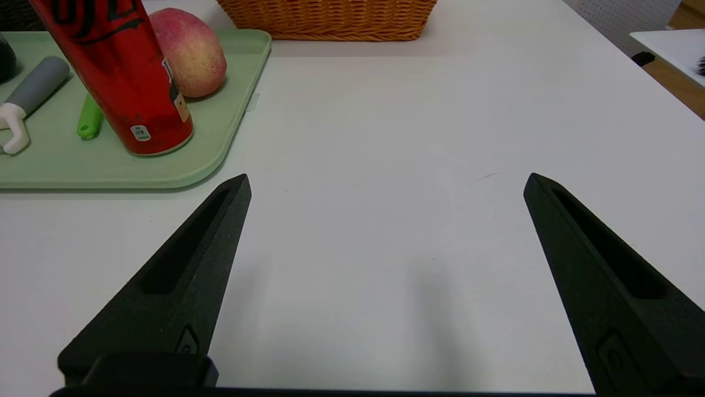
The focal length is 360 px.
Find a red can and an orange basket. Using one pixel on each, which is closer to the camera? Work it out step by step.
Red can: pixel (101, 31), depth ~ 20.9 cm
Orange basket: pixel (294, 20), depth ~ 41.5 cm
Compare the depths: 20.9 < 41.5
Closer to the camera: red can
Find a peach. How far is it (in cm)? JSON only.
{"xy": [189, 43], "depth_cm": 29.9}
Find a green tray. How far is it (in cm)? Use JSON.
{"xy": [62, 161], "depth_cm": 27.2}
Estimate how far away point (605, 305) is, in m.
0.082
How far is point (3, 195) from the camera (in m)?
0.249
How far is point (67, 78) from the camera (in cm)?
37.3
